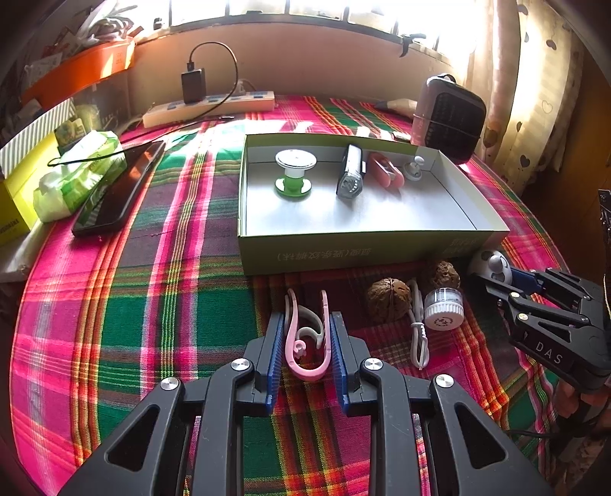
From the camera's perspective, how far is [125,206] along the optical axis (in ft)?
0.541

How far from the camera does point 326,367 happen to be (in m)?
0.101

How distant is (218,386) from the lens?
6.5 centimetres

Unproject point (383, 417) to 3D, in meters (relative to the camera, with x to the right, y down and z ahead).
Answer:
(0.022, 0.044, 0.052)

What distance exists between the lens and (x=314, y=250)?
13.6 cm

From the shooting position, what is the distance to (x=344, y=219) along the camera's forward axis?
0.617 ft

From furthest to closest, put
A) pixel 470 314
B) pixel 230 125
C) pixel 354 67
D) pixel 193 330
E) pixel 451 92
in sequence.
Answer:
pixel 354 67
pixel 230 125
pixel 451 92
pixel 470 314
pixel 193 330

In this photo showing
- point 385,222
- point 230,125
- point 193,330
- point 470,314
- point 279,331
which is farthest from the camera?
point 230,125

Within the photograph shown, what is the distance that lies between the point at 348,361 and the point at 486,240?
0.171m

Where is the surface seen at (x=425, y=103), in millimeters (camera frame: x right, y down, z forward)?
(168, -219, 245)

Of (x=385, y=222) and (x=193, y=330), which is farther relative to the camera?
(x=385, y=222)

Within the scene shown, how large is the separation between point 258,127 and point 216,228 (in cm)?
20.8

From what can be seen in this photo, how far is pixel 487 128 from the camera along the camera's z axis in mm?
355

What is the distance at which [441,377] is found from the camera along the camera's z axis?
6.4cm

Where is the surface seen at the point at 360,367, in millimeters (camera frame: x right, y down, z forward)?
(20, 39, 76)

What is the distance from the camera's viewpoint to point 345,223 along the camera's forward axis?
185 millimetres

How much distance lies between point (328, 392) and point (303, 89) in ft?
1.962

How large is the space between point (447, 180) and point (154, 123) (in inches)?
19.02

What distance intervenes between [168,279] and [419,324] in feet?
0.534

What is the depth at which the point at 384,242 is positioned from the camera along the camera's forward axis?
0.140 metres

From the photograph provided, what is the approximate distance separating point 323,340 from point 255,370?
1.91 inches

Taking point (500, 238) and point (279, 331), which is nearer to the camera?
point (279, 331)
